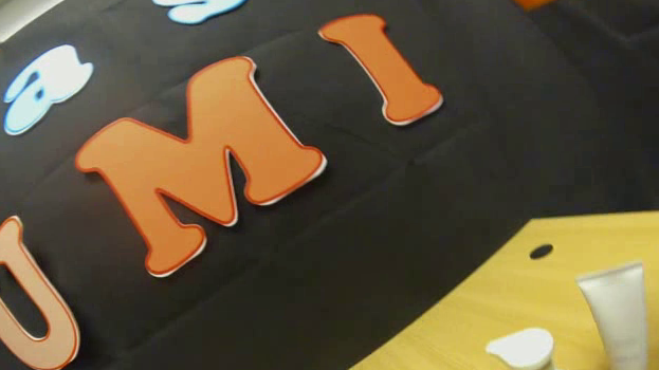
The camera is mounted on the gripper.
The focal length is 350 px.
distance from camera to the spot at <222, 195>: 51.6 centimetres
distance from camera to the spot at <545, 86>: 58.1 centimetres
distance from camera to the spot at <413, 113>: 61.7 centimetres
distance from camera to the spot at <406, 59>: 62.6 centimetres
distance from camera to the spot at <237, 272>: 52.1 centimetres
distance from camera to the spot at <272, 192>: 53.4 centimetres
